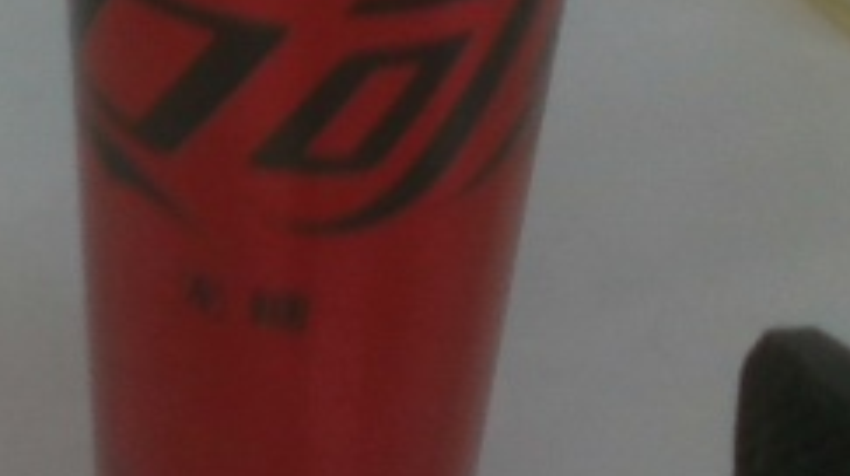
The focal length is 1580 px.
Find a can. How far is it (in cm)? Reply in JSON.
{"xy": [323, 64], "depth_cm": 15.9}
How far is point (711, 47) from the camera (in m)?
0.340
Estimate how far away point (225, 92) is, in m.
0.163
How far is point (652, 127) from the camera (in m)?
0.319
